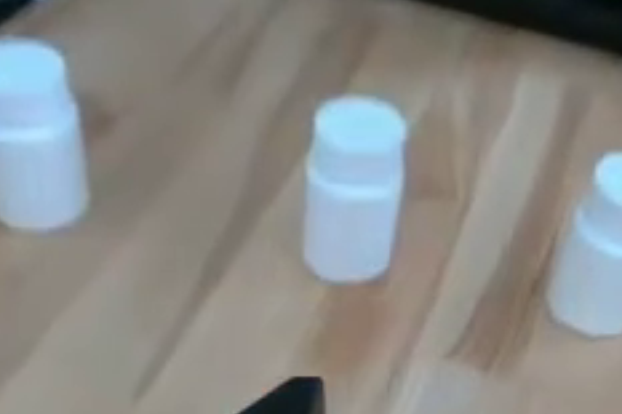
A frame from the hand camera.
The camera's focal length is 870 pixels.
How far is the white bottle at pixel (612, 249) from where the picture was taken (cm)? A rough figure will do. approximately 34 cm
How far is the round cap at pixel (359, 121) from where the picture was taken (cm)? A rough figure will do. approximately 34 cm
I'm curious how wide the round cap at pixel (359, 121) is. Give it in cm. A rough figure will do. approximately 3 cm
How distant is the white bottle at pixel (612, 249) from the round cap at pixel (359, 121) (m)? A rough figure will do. approximately 0.11 m
